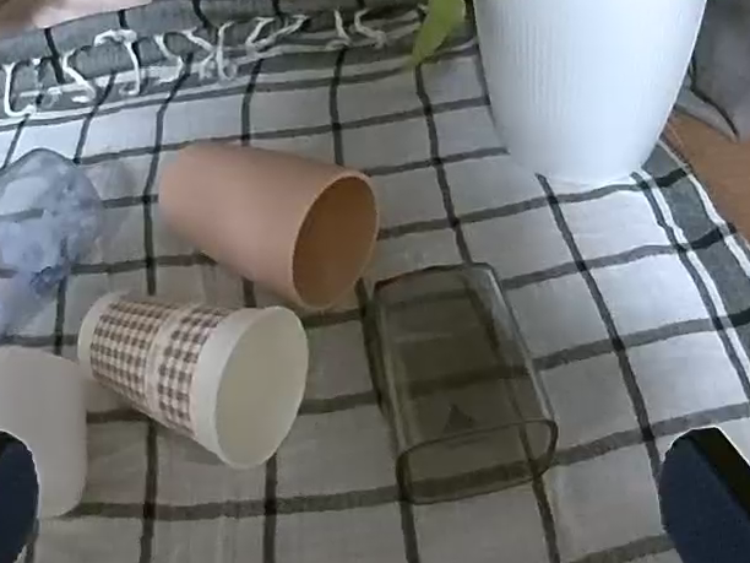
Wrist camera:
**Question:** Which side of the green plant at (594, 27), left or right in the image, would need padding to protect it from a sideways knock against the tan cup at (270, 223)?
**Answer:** left

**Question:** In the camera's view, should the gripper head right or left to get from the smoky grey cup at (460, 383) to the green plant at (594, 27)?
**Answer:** right

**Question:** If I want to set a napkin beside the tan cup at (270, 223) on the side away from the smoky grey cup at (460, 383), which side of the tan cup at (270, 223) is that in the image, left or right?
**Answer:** left

